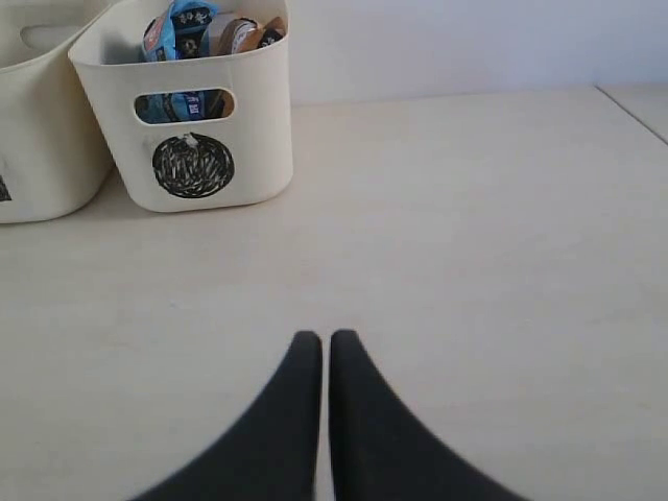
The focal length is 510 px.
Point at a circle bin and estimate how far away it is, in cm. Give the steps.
Location: (267, 125)
Edge pixels: (92, 107), (290, 104)
Apparent size = √((290 − 92)² + (107 − 104)²) = 198 px
Real size ≈ 16.1 cm
Distance = focal length × real size ÷ apparent size = 510 × 16.1 ÷ 198 = 41.5 cm
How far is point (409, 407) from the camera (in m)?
0.30
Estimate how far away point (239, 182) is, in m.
0.47
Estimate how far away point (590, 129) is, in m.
0.57
